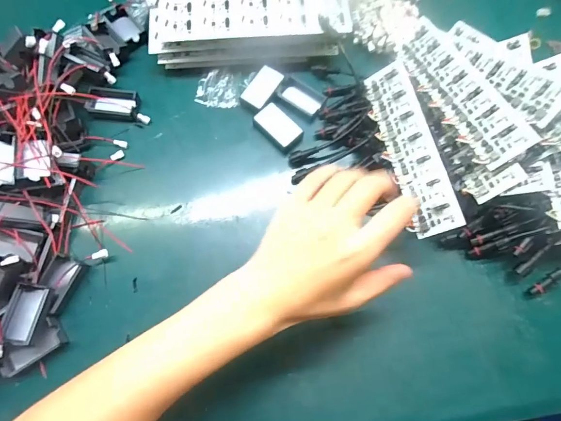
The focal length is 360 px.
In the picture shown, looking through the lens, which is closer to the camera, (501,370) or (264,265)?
(264,265)

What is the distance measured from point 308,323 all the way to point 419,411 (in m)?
0.124

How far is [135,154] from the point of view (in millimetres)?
392

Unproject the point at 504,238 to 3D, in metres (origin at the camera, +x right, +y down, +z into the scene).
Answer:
(0.215, 0.027, 0.342)

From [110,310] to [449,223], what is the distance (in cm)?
32.5

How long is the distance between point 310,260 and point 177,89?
283 millimetres

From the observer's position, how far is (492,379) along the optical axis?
326mm

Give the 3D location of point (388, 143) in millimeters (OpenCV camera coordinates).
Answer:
(106, -66, 352)

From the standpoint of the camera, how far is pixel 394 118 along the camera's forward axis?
35.1 cm

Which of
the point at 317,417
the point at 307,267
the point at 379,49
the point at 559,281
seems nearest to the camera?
the point at 307,267

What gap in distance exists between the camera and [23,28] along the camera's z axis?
25.65 inches

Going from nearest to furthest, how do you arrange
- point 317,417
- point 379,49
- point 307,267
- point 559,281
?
point 307,267
point 317,417
point 559,281
point 379,49

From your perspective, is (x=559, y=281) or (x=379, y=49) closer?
(x=559, y=281)

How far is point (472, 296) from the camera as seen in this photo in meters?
0.352

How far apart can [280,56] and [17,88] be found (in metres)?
0.271

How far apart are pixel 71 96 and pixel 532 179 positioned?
1.530ft

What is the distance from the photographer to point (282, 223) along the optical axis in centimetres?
26.3

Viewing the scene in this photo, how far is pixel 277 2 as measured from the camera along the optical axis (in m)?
0.389

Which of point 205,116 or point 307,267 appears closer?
point 307,267

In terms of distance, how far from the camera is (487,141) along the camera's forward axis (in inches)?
12.03

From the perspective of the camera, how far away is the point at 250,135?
40.1 centimetres

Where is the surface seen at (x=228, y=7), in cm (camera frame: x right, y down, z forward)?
(-5.7, -22.0, 38.7)

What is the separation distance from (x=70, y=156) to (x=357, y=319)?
1.074 ft
